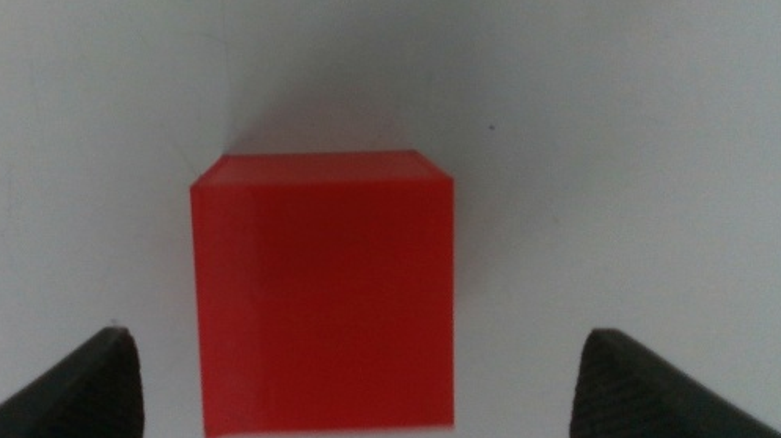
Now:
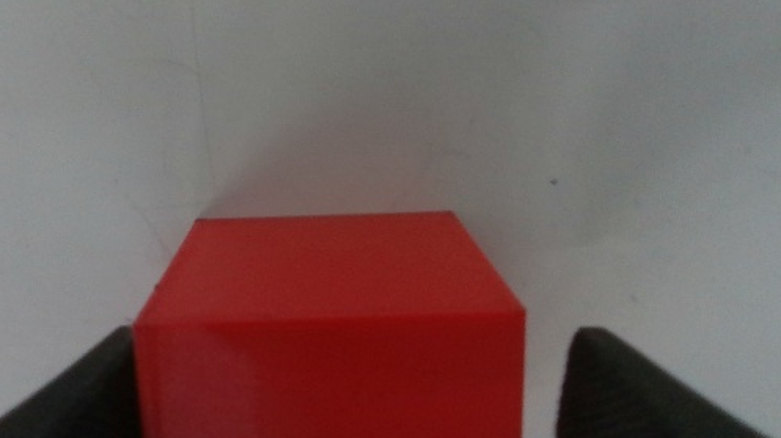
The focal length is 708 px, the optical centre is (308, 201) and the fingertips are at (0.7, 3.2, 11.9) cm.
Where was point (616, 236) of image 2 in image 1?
[540, 170]
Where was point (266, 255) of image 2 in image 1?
[274, 168]
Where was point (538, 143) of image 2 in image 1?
[478, 98]
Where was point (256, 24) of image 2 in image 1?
[269, 7]
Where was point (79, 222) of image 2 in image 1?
[133, 156]
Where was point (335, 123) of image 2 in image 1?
[328, 83]
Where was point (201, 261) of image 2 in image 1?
[228, 170]
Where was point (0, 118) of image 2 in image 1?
[77, 76]
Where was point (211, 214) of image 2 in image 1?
[233, 151]
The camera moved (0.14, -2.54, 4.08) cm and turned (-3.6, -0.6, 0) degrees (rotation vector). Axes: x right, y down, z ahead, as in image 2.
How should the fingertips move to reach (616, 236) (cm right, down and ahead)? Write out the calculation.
Match in image 1: (540, 170)
Lens distortion: small
Corrected for the turn = (540, 170) rotated by (3.6, 0.6, 0) degrees = (549, 125)
Parallax in y = 125 - 236 = -111 px
Pixels from centre = 125 - 201 = -76 px
Depth = (focal length · move down - pixels from centre · move ahead) / parallax = (708 · (-2.54) - (-76) · 4.08) / (-111) = (-1798.32 - (-310.08)) / (-111) = -1488.24 / (-111) = 13.4 cm
Right of the camera = (x - centre x) · depth / focal length = (616 - 308) · 13.4 / 708 = 5.8 cm
Down from the camera = (y - centre y) · depth / focal length = (236 - 201) · 13.4 / 708 = 0.7 cm
Offset = (right, down, depth) - fingertips = (5.8, 0.7, 13.4) - (0.7, 3.2, 11.9) = (5.1, -2.5, 1.5) cm
Is that point where the fingertips would close? no
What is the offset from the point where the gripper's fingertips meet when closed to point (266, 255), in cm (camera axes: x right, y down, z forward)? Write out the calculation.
Match in image 1: (274, 168)
Lens distortion: small
Corrected for the turn = (274, 168) rotated by (3.6, 0.6, 0) degrees = (281, 123)
Parallax in y = 123 - 255 = -132 px
Pixels from centre = 123 - 201 = -78 px
Depth = (focal length · move down - pixels from centre · move ahead) / parallax = (708 · (-2.54) - (-78) · 4.08) / (-132) = (-1798.32 - (-318.24)) / (-132) = -1480.08 / (-132) = 11.2 cm
Right of the camera = (x - centre x) · depth / focal length = (266 - 308) · 11.2 / 708 = -0.7 cm
Down from the camera = (y - centre y) · depth / focal length = (255 - 201) · 11.2 / 708 = 0.9 cm
Offset = (right, down, depth) - fingertips = (-0.7, 0.9, 11.2) - (0.7, 3.2, 11.9) = (-1.4, -2.3, -0.7) cm
Is that point where the fingertips would close? no
